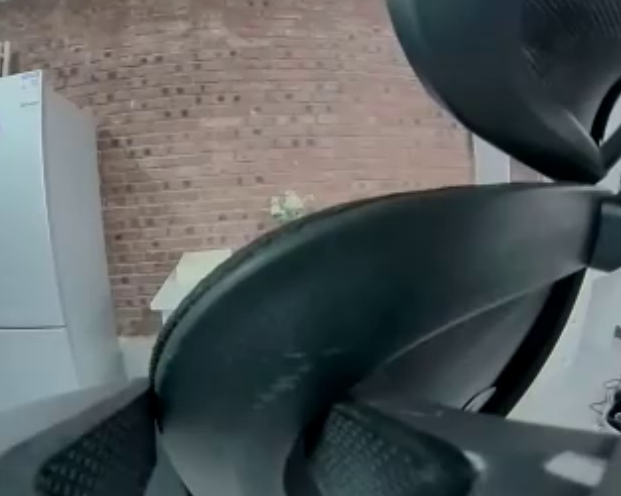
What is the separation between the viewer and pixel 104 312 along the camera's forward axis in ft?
3.802

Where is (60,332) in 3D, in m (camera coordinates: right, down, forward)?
(-0.827, 0.301, 0.770)

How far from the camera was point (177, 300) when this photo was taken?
3.056 ft

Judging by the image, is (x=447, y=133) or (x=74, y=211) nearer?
(x=74, y=211)

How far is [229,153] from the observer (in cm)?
139.7

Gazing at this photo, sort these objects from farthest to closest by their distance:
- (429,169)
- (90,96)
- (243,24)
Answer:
(429,169)
(243,24)
(90,96)

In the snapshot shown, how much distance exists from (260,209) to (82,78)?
1165 mm

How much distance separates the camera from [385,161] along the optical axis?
5.447 ft

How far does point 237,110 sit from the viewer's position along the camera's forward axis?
137.2 cm

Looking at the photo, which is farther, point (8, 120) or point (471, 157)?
point (471, 157)

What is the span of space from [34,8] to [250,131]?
4.796 ft

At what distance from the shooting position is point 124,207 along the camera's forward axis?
127.6 cm

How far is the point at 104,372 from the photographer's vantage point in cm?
107.7

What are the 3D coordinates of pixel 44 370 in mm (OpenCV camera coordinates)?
(-920, 459, 760)

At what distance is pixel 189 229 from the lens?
1.397 m

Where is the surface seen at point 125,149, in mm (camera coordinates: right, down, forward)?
(-884, -490, 1234)

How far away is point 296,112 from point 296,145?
17.7cm

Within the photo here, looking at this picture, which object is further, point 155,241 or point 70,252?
point 155,241

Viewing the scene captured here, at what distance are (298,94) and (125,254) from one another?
122.1cm

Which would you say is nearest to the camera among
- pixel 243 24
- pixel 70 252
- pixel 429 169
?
pixel 70 252

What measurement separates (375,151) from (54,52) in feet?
5.997

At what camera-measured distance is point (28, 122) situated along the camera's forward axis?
614 mm

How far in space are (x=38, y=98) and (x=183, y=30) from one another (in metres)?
0.909
